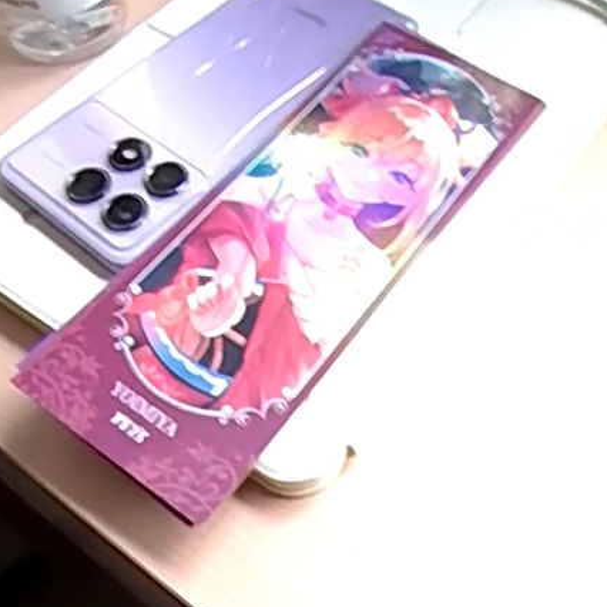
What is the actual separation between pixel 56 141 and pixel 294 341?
122mm

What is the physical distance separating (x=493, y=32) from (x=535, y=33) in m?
0.02

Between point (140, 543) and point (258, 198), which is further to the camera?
point (258, 198)

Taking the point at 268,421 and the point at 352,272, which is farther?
the point at 352,272

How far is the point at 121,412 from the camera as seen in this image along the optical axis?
0.768 feet

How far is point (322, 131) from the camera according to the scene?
0.29 meters

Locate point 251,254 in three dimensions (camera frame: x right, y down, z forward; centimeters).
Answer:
(-1.7, -1.6, 26.3)

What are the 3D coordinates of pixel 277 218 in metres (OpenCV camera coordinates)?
(-0.009, -0.028, 0.271)

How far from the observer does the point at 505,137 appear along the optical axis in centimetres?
28.9

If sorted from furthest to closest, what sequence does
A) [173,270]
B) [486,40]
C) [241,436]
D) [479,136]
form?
[486,40] → [479,136] → [173,270] → [241,436]

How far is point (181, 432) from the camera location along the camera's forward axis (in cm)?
23.2

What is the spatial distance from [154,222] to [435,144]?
4.01 inches

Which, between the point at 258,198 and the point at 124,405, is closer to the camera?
the point at 124,405

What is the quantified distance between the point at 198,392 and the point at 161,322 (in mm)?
27

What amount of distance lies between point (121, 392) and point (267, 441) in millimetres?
44

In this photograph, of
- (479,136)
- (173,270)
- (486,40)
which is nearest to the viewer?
(173,270)

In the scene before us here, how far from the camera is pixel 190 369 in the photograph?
243 mm

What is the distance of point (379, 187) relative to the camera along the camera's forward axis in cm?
27.8

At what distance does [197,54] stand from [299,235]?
9.8 centimetres

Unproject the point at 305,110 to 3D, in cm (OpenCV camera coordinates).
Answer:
(0.1, -7.0, 29.7)

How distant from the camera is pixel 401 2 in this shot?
0.34m

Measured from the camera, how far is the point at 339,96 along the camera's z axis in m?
0.30

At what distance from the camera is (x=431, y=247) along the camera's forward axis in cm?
26.9
